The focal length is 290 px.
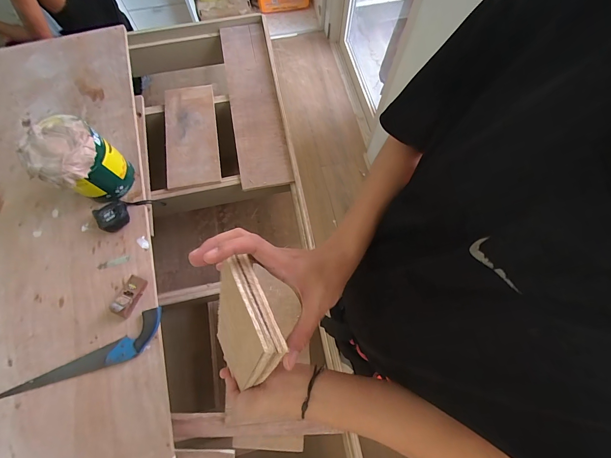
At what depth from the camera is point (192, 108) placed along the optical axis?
46.13 inches

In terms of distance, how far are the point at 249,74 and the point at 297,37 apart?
0.812 m

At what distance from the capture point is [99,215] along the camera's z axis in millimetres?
821

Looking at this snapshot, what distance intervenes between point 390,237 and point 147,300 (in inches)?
28.37

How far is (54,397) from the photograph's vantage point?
70.9 centimetres

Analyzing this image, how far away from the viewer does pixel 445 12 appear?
2.783ft

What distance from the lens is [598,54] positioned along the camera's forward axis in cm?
15.1

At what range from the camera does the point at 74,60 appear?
101.7 centimetres

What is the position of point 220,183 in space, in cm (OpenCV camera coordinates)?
(-32.1, -17.4, 109.0)

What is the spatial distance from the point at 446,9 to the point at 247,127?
29.50 inches

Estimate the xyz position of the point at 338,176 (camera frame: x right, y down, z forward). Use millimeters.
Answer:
(176, -282, 1549)

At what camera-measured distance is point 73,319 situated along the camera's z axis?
0.767 m

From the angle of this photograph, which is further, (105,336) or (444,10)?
(444,10)

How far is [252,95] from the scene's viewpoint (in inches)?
47.34

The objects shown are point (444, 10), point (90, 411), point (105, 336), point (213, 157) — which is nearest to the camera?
point (90, 411)

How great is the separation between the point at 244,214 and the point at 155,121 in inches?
22.73

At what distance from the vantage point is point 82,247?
0.827 m

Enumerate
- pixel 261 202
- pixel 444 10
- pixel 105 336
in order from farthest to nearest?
pixel 261 202
pixel 444 10
pixel 105 336

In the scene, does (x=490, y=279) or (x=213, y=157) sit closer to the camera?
(x=490, y=279)

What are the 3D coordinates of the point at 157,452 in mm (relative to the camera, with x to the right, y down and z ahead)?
(-349, 528, 682)

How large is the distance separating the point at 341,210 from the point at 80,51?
1.199 m

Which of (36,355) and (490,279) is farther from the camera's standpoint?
(36,355)

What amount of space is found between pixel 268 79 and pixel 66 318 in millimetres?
1074
